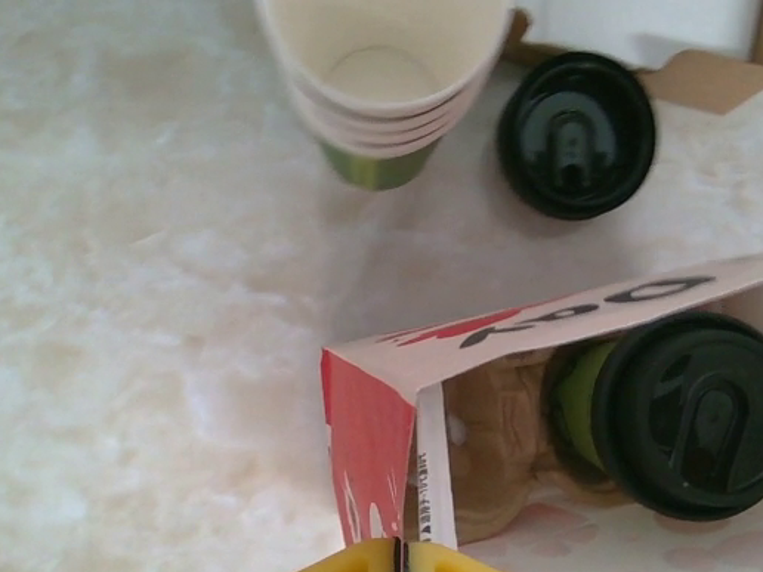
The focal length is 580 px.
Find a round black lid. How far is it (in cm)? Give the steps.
Position in the image: (577, 132)
Edge pixels: (531, 204), (626, 69)
Size in the image = sqrt((626 - 531)^2 + (204 - 69)^2) = 165 px
Actual size ≈ 9.1 cm
Distance from the camera = focal length * actual size / size in the image = 580 * 9.1 / 165 = 32.0 cm
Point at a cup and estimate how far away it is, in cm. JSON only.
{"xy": [383, 74], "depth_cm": 30.4}
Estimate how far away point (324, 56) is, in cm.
28.2
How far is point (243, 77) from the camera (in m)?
0.347
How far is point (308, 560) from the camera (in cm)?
34.9
